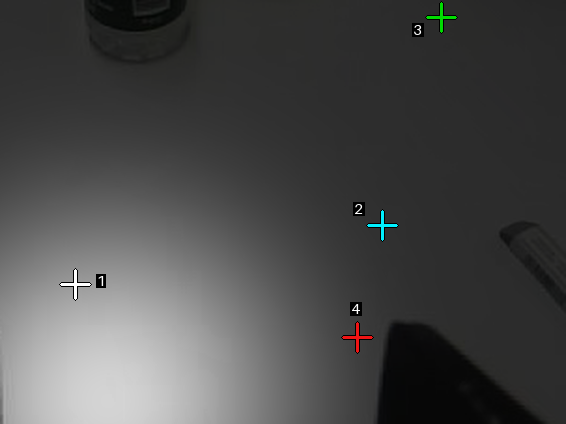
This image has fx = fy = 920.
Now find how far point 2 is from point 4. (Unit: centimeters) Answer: 6.4cm.
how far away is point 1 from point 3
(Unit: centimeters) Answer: 27.6cm.
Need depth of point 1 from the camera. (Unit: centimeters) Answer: 41.7cm.
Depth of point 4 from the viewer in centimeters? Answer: 41.9cm.
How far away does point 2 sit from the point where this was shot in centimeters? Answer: 45.7cm.
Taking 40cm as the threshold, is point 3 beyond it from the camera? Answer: Yes.
